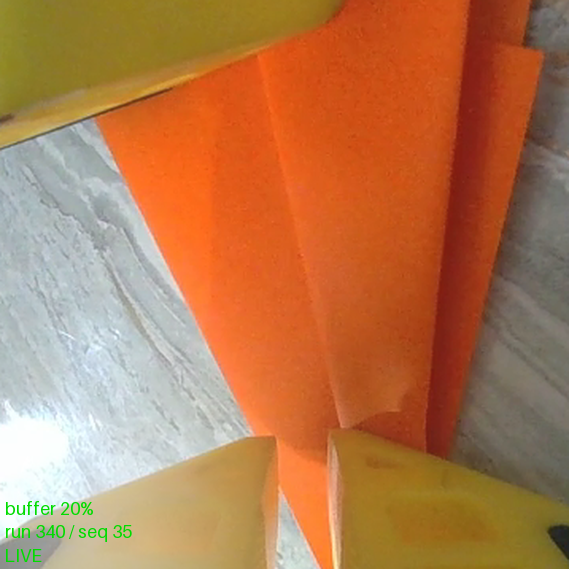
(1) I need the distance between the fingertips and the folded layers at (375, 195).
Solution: 4.3 centimeters.
